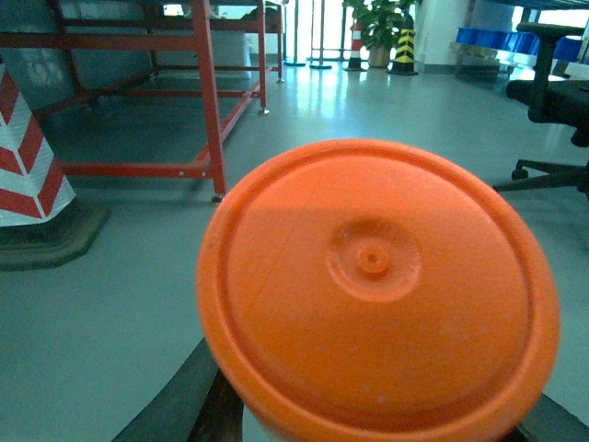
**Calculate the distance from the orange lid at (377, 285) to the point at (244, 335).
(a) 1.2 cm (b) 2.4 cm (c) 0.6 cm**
(b)

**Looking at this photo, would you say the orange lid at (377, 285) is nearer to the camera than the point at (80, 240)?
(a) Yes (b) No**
(a)

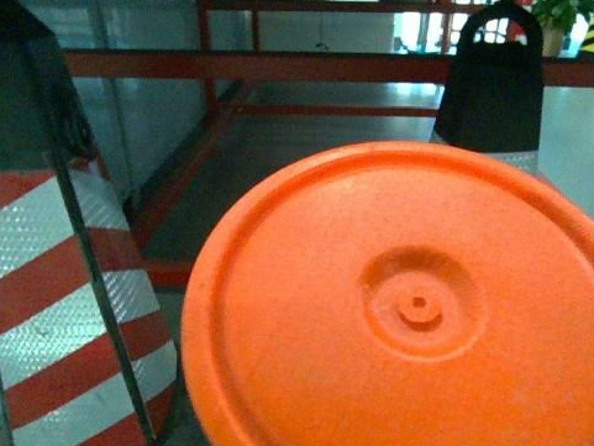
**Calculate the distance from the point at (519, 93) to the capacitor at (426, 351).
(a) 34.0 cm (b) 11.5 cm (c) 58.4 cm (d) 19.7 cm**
(c)

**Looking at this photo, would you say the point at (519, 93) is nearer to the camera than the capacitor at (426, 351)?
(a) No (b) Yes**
(a)

